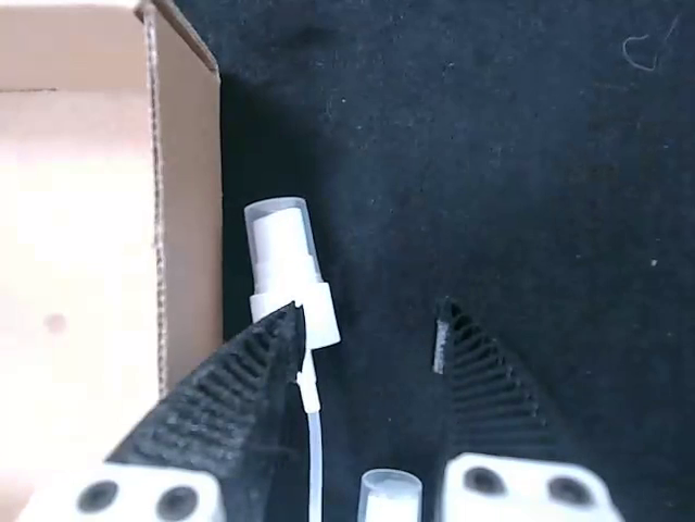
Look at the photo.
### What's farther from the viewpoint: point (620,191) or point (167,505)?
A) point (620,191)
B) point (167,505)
A) point (620,191)

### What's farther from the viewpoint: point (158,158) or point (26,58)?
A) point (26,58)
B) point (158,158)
A) point (26,58)

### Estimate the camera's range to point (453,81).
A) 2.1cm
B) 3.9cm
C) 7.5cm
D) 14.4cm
D) 14.4cm

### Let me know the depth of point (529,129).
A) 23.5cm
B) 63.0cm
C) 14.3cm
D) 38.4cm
C) 14.3cm

